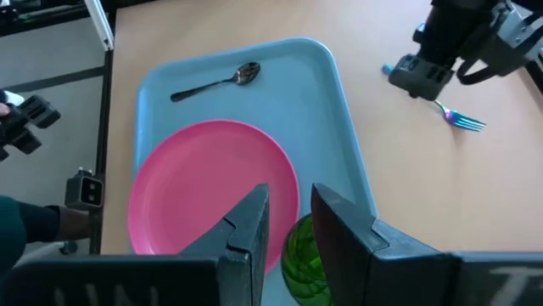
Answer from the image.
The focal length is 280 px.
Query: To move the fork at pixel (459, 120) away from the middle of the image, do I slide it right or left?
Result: right
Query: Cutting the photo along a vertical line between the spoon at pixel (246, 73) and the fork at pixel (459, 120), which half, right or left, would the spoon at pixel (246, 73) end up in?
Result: left
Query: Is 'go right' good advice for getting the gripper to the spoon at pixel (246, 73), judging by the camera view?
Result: no
